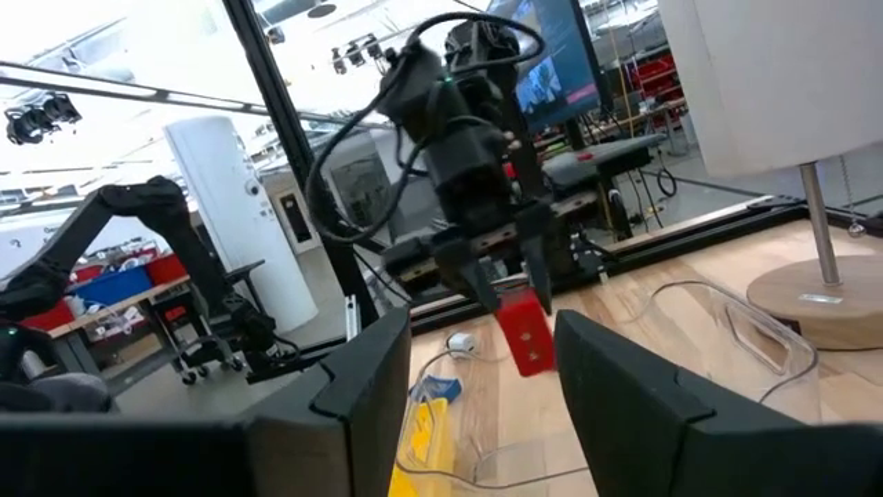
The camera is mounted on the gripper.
Q1. The gripper needs to line up with the red block at pixel [519, 315]; what side-to-side move does that take in m?
A1. right: 0.039 m

Q2. Going 0.1 m along the direction the fingers point: short of the red block at pixel [519, 315] still?
A2. yes

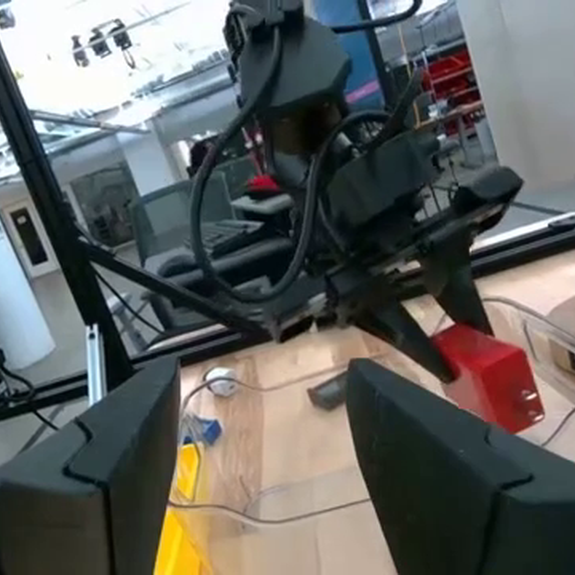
Q3. The gripper needs to line up with the red block at pixel [494, 390]; what side-to-side move does that take in m?
A3. right: 0.138 m

Q4. Going 0.2 m along the direction the fingers point: short of the red block at pixel [494, 390] still?
A4. no

